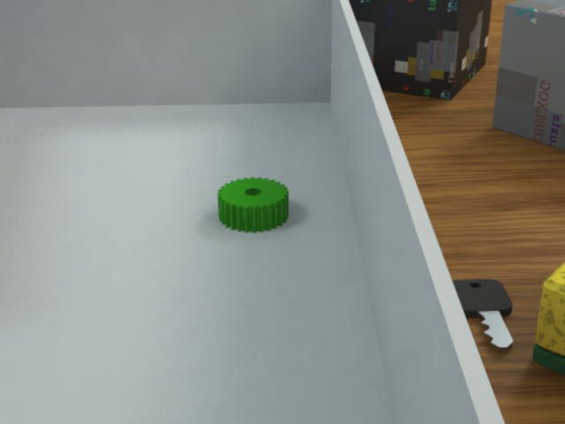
How far is the gear at (253, 205) from me, looking through this camera? Reply in plain English. That's 0.35 m.
How far is the key at (487, 309) from me, looking through this camera? Reply in plain English. That's 0.30 m.
How far is pixel (498, 327) from me, looking through this camera? Reply in plain English. That's 0.29 m.
How far is pixel (307, 117) from me, looking through this camera? Reply in plain English. That's 0.47 m.
How far is pixel (247, 12) from me, looking through this camera? Reply in plain English. That's 0.47 m.
How far is pixel (470, 64) from me, looking through this camera? Reply in plain English. That's 0.53 m.
